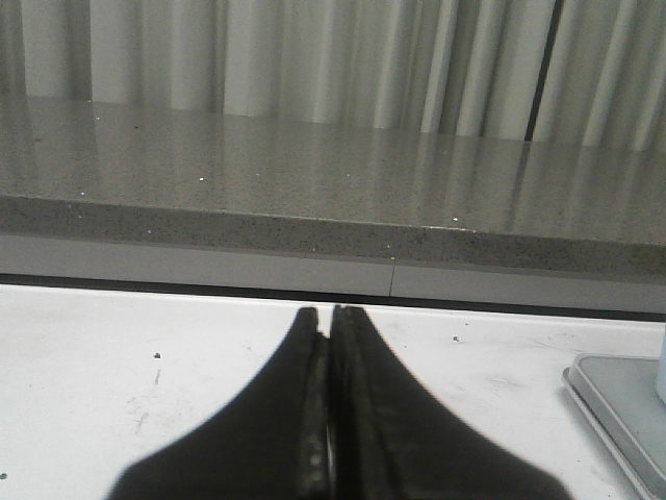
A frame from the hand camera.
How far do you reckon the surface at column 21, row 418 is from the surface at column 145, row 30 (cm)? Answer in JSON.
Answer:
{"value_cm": 86.8}
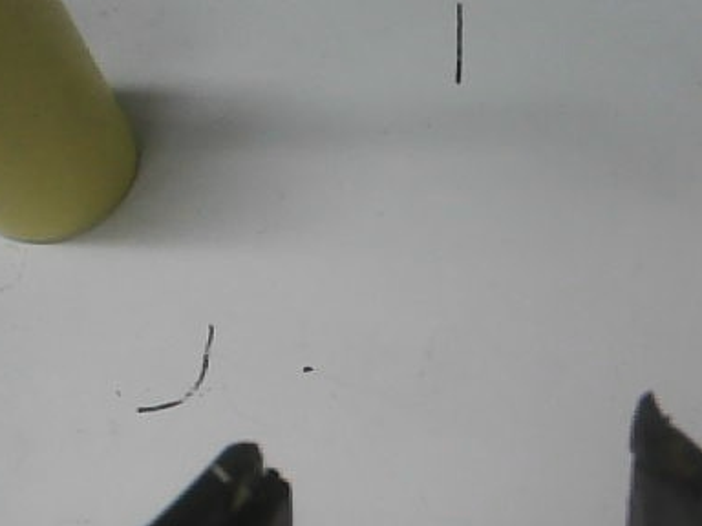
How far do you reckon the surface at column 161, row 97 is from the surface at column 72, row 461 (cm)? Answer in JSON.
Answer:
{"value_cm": 14.0}
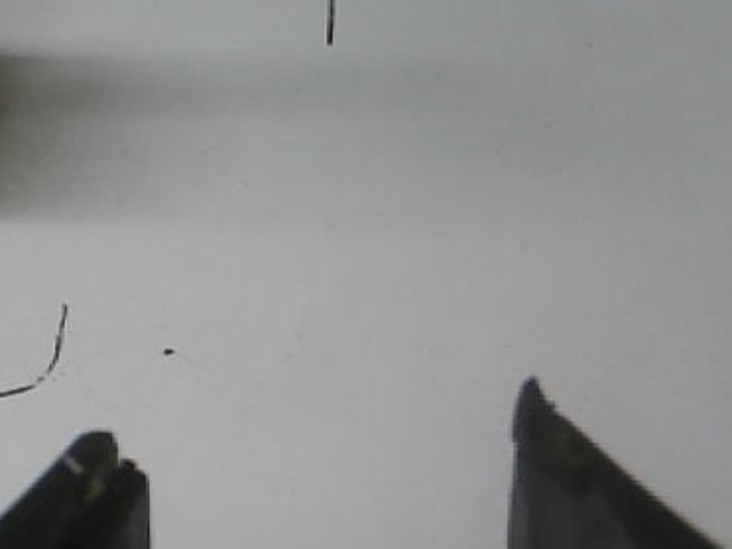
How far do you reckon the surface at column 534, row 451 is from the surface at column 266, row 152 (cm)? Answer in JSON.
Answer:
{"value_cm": 24.4}
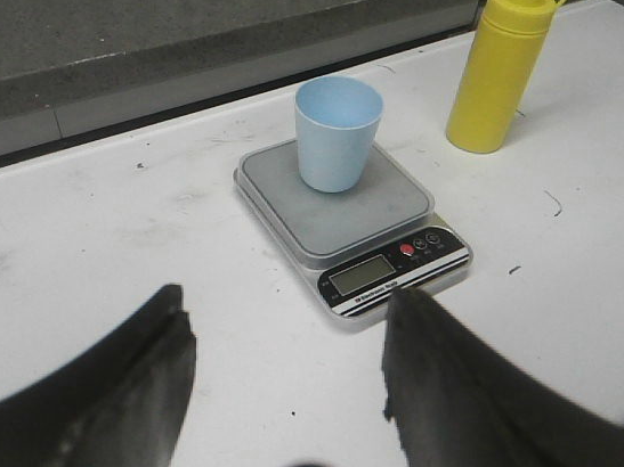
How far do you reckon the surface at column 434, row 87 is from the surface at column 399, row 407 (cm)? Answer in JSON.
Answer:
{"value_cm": 64.8}
